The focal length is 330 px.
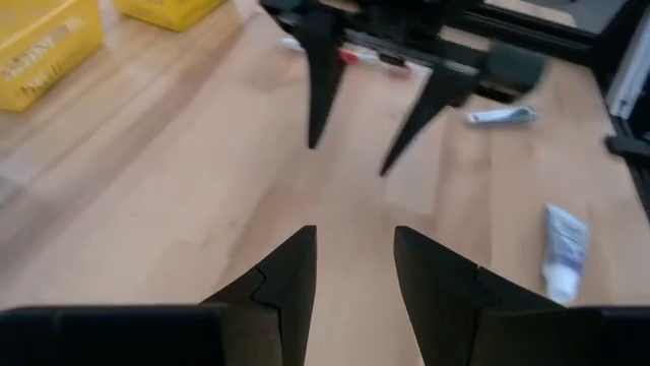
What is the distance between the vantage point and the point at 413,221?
0.27 metres

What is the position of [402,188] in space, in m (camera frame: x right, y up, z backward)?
(0.065, -0.002, -0.287)

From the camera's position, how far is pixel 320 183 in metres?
0.28

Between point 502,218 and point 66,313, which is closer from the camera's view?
point 66,313

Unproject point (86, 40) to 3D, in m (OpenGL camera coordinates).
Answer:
(-0.241, 0.146, -0.325)

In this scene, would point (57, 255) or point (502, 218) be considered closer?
point (57, 255)

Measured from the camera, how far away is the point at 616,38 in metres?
0.43

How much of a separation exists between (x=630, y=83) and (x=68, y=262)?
0.60 meters

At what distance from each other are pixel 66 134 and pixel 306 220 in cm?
21.4

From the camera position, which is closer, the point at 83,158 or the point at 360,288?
the point at 360,288

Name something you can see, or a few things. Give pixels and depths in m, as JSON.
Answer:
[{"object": "toothbrush", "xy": [355, 55], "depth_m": 0.393}, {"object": "small white tube", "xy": [565, 250], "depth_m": 0.245}]

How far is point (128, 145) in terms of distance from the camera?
0.902 feet

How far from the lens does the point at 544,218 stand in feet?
0.95

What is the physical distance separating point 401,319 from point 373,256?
0.155 feet

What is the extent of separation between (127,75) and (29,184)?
141 millimetres

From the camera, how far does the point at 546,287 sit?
0.25 m

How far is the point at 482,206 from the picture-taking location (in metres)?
0.29

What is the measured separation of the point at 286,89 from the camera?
0.35 meters
